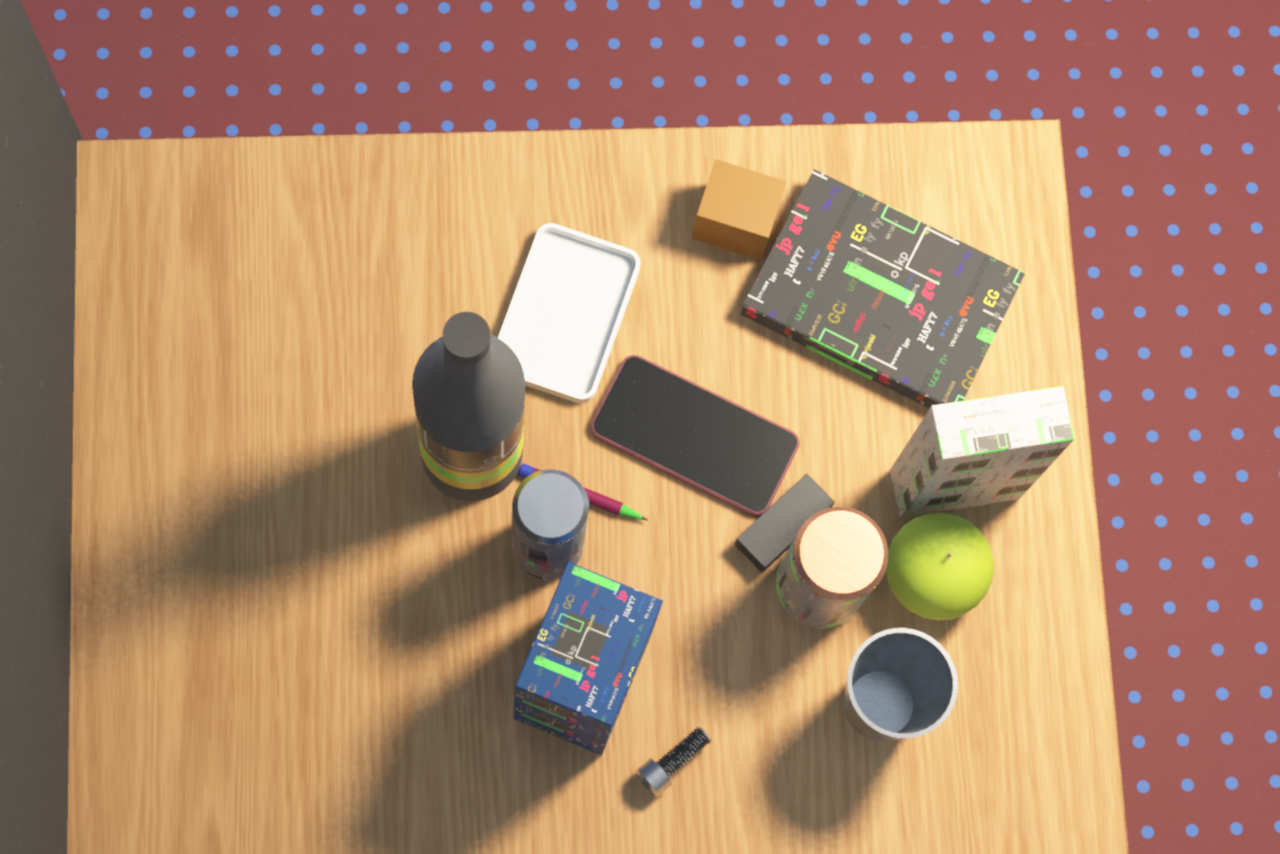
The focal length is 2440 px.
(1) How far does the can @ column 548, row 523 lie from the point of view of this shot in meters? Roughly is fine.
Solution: around 1.7 m
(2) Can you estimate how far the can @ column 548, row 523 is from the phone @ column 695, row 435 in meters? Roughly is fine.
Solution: around 0.2 m
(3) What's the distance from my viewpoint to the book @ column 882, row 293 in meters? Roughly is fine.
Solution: around 1.8 m
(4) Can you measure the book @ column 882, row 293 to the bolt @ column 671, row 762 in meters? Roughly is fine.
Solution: around 0.4 m
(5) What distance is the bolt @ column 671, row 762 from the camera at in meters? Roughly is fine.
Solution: around 1.7 m
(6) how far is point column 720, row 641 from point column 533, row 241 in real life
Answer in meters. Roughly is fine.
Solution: around 0.3 m
